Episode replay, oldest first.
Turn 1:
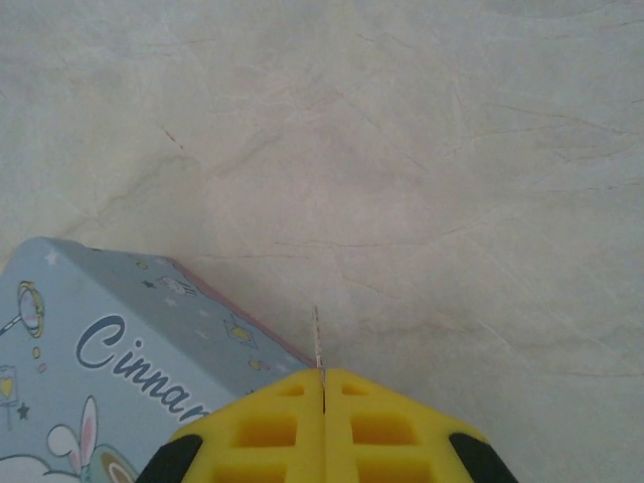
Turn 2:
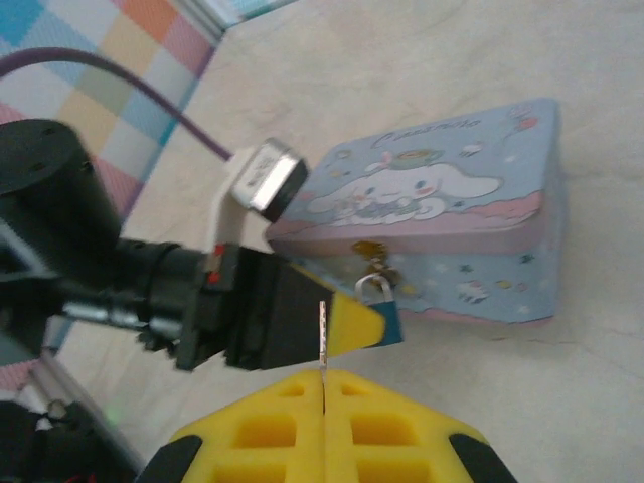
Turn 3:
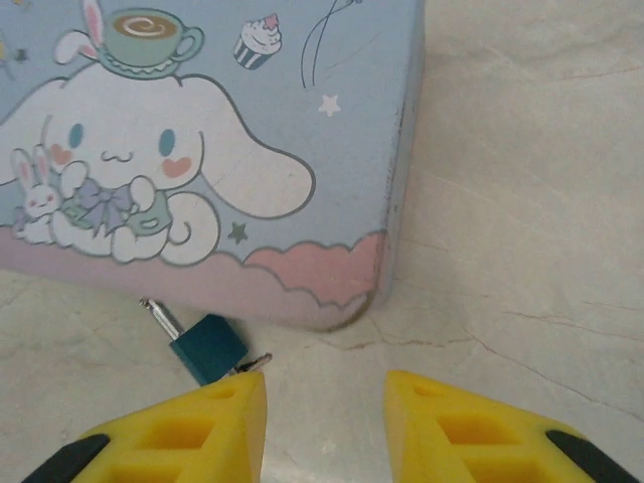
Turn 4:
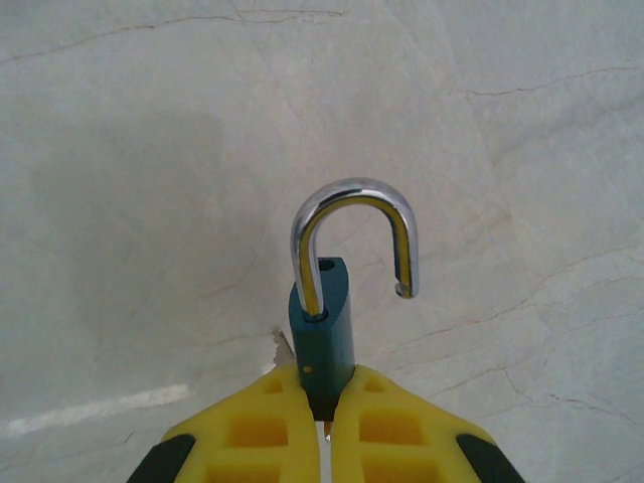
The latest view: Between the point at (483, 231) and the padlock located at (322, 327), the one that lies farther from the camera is the point at (483, 231).
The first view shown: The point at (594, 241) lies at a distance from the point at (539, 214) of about 2.3cm.
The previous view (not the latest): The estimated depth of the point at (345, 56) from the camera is 10.3cm.
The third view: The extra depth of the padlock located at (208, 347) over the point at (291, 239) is 6.4cm.
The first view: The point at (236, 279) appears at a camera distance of 20.8cm.
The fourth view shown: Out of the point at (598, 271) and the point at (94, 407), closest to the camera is the point at (94, 407).
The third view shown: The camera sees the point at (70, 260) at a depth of 12.1cm.
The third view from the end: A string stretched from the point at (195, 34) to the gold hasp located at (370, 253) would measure 82.1cm.
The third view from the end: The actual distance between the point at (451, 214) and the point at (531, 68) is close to 23.0cm.
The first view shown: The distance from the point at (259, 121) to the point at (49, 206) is 15.3cm.
